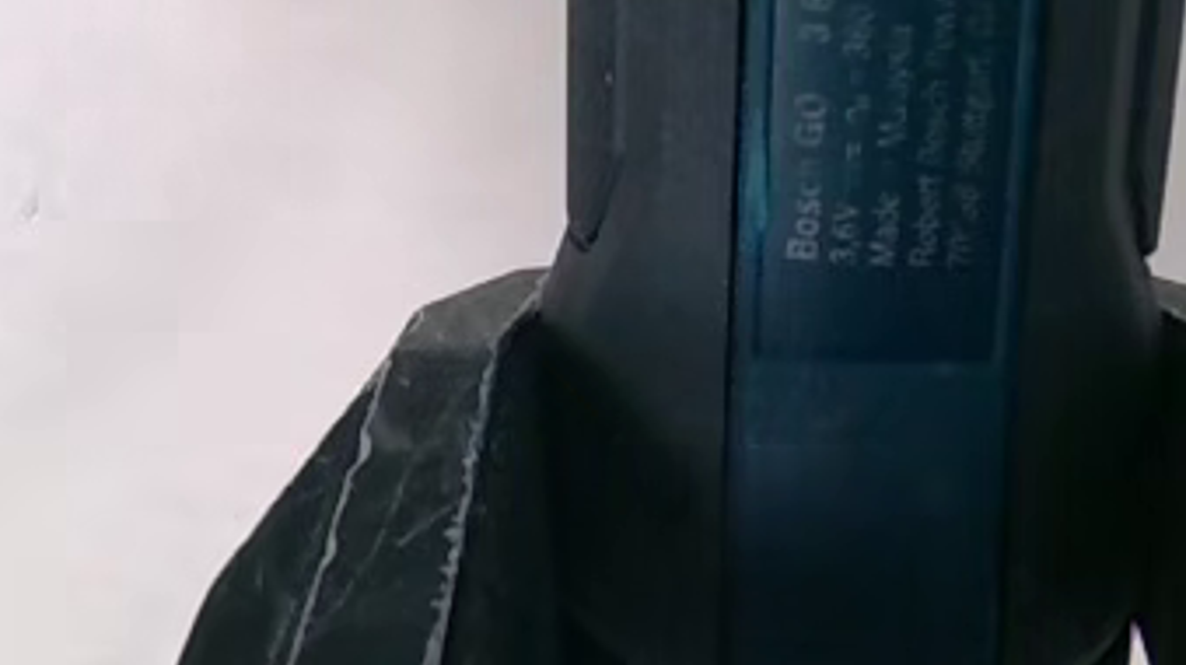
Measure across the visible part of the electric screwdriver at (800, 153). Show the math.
Real size ~ 3.2 cm
Edge pixels: (573, 146), (1164, 166)
Size in the image = sqrt((1164 - 573)**2 + (166 - 146)**2) = 591 px
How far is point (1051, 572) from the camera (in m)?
0.08
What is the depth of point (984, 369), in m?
0.07
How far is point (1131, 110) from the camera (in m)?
0.07
